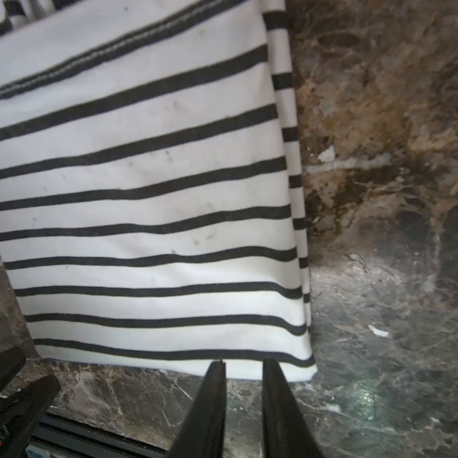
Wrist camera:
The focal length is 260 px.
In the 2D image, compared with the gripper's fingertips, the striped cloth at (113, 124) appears higher.
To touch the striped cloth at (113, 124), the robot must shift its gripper 62 millimeters to the left, 74 millimeters up and 64 millimeters forward.
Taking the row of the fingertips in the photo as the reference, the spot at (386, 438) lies below it.
